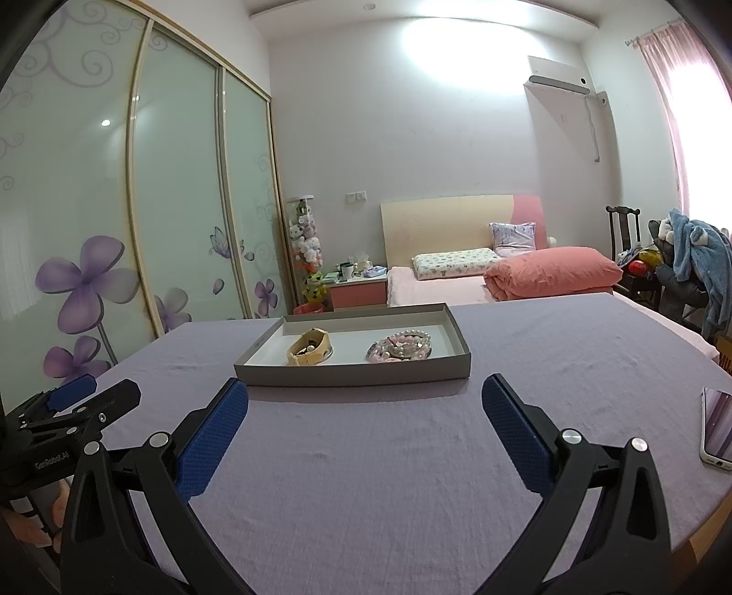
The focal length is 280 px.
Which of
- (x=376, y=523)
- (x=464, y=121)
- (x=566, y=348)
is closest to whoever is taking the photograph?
(x=376, y=523)

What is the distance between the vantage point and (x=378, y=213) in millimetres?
2350

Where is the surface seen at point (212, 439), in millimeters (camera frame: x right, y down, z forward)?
(-51, 47, 75)

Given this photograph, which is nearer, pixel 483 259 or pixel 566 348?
pixel 566 348

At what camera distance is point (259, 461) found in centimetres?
23.4

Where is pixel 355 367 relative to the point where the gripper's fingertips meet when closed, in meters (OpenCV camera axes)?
(-0.014, 0.050, 0.212)

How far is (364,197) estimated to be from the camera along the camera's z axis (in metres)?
2.323

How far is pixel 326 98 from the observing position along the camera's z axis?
6.863ft

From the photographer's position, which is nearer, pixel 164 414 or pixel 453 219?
pixel 164 414

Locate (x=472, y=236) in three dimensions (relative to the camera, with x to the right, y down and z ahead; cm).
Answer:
(90.0, -51.3, 223.9)

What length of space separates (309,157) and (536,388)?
2.500 meters

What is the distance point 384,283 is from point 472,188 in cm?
113.9

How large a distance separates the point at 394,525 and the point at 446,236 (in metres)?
2.309

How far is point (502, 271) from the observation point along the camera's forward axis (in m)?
1.332

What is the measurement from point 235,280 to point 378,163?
4.941 feet

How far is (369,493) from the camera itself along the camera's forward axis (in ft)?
0.631

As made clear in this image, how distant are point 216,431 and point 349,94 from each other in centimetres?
272.9

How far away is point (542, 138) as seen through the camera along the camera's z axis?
1964 millimetres

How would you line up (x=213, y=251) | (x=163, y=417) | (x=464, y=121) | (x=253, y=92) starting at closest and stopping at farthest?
(x=163, y=417)
(x=213, y=251)
(x=253, y=92)
(x=464, y=121)

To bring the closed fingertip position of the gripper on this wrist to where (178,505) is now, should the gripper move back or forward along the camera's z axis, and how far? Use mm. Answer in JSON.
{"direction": "back", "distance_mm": 89}

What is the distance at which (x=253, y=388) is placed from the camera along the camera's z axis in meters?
0.370

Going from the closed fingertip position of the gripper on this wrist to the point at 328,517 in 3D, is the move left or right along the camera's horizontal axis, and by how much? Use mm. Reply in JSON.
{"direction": "left", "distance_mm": 30}

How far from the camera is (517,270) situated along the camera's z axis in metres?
1.198

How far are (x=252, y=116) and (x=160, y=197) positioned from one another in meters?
1.333

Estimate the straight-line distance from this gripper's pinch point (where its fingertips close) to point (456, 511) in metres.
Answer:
0.146

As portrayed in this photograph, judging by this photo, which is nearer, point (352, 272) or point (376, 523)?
point (376, 523)

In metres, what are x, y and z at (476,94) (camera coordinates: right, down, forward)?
(0.999, -1.842, 1.934)
